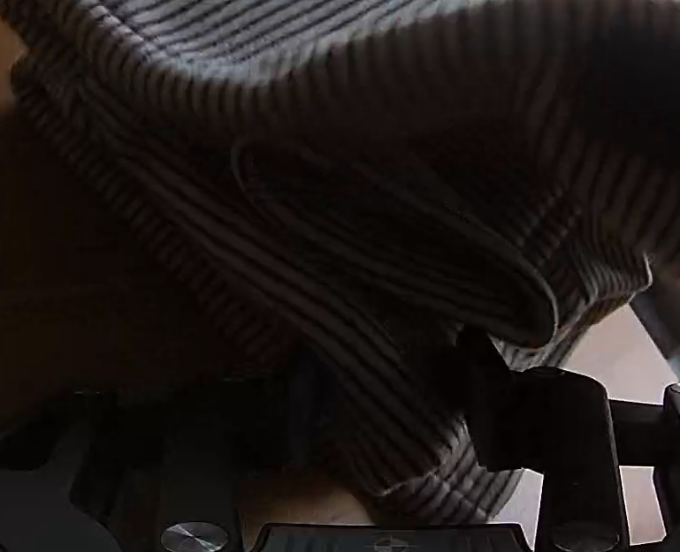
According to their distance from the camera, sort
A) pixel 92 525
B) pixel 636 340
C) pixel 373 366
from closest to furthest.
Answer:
pixel 92 525
pixel 373 366
pixel 636 340

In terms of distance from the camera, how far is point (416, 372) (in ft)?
0.402

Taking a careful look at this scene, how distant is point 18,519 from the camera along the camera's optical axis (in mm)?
64

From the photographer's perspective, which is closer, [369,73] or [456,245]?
[369,73]

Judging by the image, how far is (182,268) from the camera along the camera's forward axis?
6.47 inches

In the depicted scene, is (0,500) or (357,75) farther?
(357,75)

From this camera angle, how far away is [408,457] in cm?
12.5

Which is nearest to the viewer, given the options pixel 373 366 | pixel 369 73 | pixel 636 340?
pixel 369 73

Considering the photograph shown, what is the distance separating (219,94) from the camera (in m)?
0.111

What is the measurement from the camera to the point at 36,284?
0.489ft

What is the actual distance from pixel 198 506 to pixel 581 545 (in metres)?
0.043

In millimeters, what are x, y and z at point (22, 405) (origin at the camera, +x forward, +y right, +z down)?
(131, -69, 30)

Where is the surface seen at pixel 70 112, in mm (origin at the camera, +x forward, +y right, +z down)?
(147, -66, -38)

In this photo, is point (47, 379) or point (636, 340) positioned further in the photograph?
point (636, 340)

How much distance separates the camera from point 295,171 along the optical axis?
0.120 metres

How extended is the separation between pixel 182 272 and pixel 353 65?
3.31 inches

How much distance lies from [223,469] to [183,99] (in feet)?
0.217

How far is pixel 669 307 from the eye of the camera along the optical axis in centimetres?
162.4

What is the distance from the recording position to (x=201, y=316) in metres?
0.173

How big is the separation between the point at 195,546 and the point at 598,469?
49mm

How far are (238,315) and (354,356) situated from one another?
4.6cm

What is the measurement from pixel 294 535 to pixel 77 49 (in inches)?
4.05

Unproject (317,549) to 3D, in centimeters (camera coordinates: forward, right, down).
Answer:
(6.6, -0.3, 2.9)
